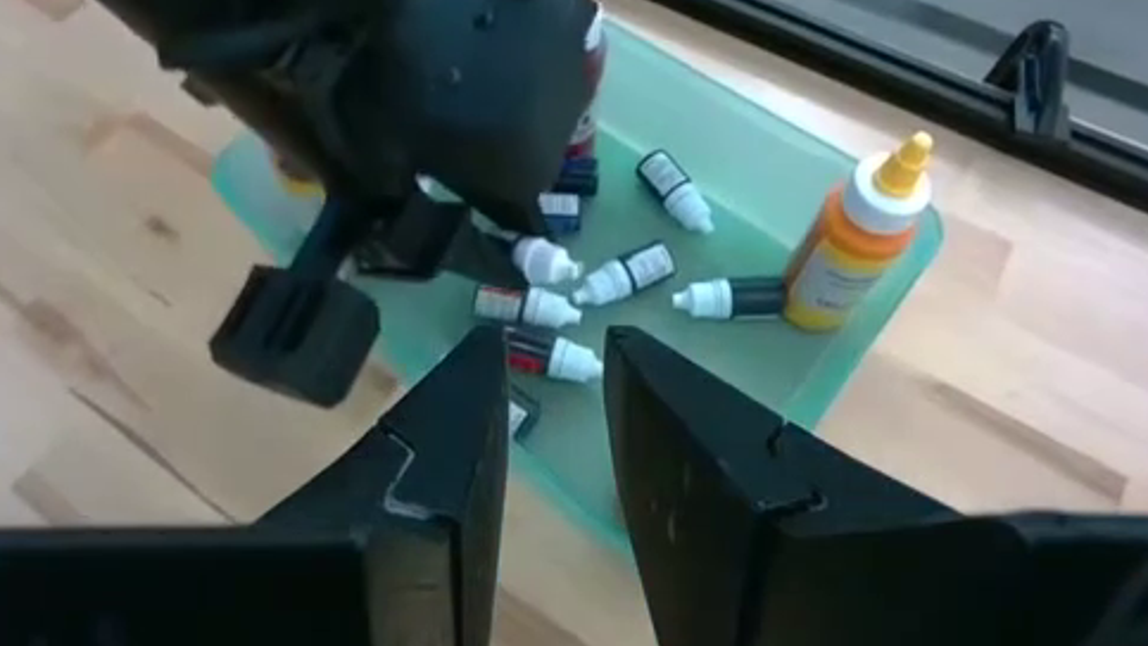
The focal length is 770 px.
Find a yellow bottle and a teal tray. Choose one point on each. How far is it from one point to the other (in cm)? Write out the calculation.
Yellow bottle: at (859, 238), depth ≈ 29.4 cm
Teal tray: at (764, 167), depth ≈ 40.6 cm
Gap in the image plane ≈ 3.7 cm
Depth gap = 40.6 - 29.4 = 11.2 cm
Total distance = sqrt(gap in the image plane^2 + depth gap^2) = sqrt(3.7^2 + 11.2^2) = 11.8 cm
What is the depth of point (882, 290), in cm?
34.3
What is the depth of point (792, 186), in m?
0.399
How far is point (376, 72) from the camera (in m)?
0.212
